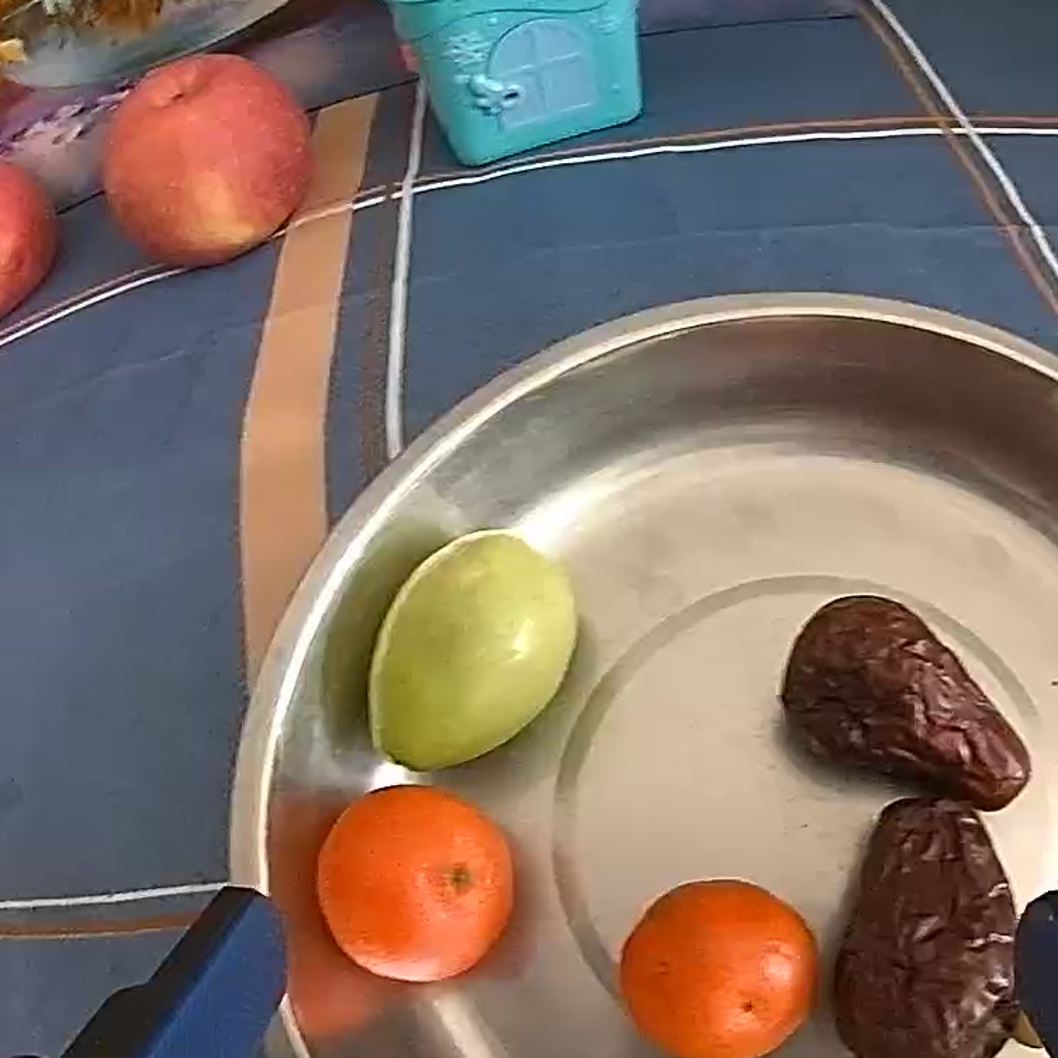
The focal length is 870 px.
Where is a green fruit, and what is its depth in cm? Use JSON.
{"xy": [473, 643], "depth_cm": 16.2}
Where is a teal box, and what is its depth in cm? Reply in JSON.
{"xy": [519, 28], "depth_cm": 21.1}
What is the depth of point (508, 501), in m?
0.19
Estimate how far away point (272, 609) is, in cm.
20.0
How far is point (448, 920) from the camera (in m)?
0.15
